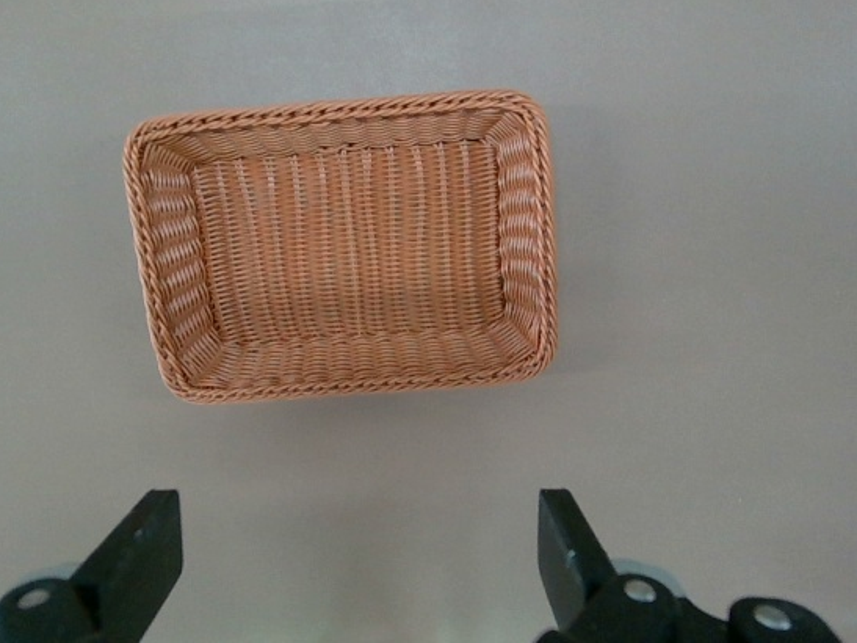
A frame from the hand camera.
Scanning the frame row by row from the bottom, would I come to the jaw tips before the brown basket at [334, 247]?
yes

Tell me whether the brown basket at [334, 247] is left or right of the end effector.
left

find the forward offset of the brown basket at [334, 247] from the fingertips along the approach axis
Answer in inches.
15.4

